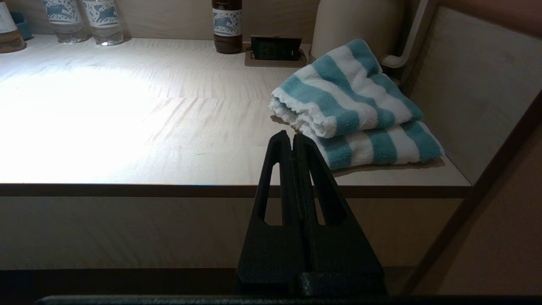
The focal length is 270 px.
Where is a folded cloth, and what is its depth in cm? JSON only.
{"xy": [351, 106], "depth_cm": 31.7}
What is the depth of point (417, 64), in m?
0.41
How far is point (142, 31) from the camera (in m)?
0.68
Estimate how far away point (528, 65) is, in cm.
24.7
